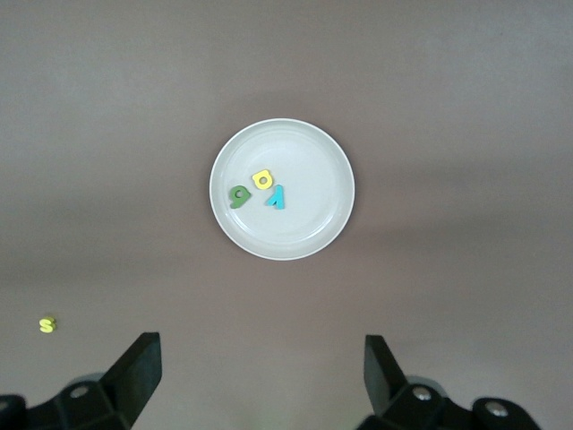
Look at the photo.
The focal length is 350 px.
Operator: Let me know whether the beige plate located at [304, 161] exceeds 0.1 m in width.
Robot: Yes
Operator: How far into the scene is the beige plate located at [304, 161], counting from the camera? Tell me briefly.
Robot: Around 0.481 m.
